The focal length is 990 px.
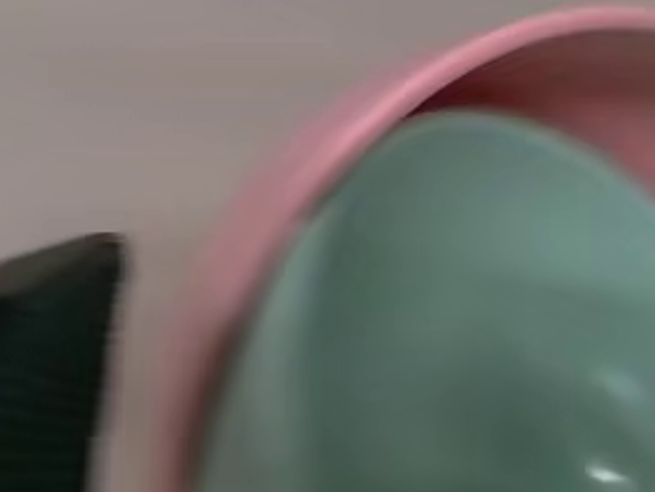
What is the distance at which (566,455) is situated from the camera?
0.16 m

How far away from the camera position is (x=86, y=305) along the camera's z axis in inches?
3.52

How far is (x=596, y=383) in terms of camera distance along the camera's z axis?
0.500ft

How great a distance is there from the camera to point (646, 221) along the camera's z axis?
0.15 meters

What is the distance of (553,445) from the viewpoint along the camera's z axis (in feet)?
0.51

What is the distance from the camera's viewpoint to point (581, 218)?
0.471 feet
